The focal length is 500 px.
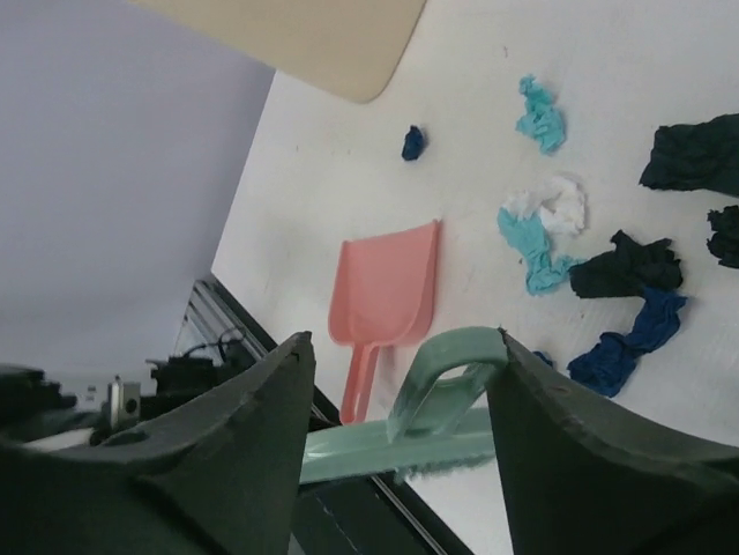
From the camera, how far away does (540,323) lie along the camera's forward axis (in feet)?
1.270

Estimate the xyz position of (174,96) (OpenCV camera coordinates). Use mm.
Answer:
(-304, -284, 805)

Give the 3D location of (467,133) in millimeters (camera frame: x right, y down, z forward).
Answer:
(96, -141, 483)

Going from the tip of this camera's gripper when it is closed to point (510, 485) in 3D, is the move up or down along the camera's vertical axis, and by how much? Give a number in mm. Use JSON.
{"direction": "down", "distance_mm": 29}

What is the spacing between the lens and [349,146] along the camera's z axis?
0.635 m

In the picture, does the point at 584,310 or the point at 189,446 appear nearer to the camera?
the point at 189,446

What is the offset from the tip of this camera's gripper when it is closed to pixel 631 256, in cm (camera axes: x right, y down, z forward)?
(16.9, -3.4, 17.8)

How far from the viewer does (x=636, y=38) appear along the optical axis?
364 millimetres

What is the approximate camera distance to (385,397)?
1.670 feet

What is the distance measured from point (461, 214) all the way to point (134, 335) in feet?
2.345

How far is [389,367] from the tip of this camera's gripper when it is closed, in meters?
0.370

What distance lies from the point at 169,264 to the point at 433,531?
676mm

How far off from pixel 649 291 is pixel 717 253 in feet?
0.146

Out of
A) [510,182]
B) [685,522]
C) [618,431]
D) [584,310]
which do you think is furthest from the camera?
[510,182]

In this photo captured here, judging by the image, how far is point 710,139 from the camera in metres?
0.297

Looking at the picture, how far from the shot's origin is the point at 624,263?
32.9 cm

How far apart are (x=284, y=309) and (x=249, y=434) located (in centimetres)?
61.1

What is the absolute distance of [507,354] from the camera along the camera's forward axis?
0.119 meters

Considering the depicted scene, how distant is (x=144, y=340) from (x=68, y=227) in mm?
247

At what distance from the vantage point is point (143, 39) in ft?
2.473

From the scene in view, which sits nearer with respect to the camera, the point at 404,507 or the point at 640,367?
the point at 640,367

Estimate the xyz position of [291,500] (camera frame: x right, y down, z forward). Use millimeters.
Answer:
(-18, 52, 118)

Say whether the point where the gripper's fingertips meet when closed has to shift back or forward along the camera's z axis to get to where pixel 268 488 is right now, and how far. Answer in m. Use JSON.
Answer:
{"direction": "back", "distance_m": 0.050}

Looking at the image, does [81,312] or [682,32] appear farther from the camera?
[81,312]

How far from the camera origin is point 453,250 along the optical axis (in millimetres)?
472

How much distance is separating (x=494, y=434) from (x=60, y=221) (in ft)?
2.795

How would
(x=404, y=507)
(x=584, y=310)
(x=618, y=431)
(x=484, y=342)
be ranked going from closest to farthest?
(x=618, y=431)
(x=484, y=342)
(x=584, y=310)
(x=404, y=507)
